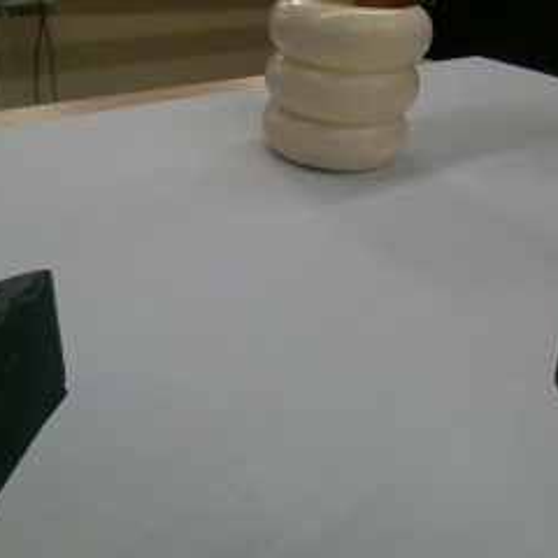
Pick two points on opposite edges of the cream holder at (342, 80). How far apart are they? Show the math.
Actual span ~ 9.5 cm
Opposite edges: (267, 81), (416, 90)
Apparent span = sqrt((416 - 267)**2 + (90 - 81)**2) = 149 px
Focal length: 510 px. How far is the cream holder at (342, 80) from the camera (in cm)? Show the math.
Depth = focal length * actual span / apparent span = 510 * 9.5 / 149 = 32.5 cm
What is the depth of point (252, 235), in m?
0.271
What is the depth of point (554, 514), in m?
0.151
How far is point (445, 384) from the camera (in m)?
0.192
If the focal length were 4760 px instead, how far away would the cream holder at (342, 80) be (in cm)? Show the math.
Depth = focal length * actual span / apparent span = 4760 * 9.5 / 149 = 303.5 cm
